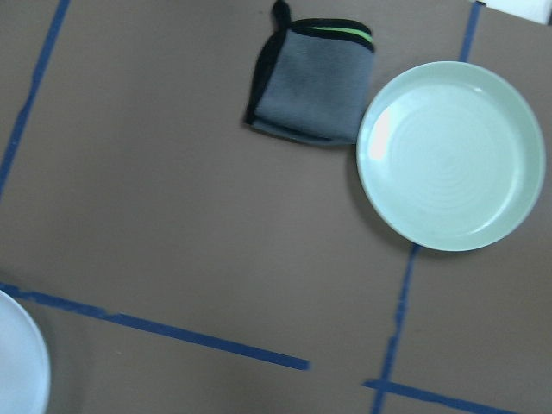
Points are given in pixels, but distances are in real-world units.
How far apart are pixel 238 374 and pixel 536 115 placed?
0.41 m

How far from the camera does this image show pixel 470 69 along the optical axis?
1.349ft

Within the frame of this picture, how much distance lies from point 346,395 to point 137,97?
0.35 m

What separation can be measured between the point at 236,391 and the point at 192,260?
130 millimetres

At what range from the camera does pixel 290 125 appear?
39.0 cm

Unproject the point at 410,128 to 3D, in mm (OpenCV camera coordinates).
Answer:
(135, -79, 406)

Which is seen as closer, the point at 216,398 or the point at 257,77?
the point at 216,398

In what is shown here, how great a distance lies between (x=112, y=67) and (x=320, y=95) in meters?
0.21

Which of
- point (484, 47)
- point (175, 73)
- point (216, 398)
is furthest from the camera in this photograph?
point (484, 47)

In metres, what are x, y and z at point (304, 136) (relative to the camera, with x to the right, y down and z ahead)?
(0.027, -0.069, 0.397)

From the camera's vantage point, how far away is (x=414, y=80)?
1.341ft

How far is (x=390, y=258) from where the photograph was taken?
0.40 meters

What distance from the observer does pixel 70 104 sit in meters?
0.39

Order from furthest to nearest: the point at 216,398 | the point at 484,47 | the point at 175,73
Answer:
the point at 484,47
the point at 175,73
the point at 216,398

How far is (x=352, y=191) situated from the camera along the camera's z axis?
399mm

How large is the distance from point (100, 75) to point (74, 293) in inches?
8.34

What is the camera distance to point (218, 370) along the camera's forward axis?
375 millimetres

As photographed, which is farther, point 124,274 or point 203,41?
point 203,41

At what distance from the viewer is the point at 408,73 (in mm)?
404

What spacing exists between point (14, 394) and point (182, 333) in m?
0.16

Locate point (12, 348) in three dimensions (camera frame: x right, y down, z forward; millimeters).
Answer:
(-241, 130, 362)

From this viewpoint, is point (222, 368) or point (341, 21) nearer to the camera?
point (222, 368)

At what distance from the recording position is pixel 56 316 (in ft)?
1.21
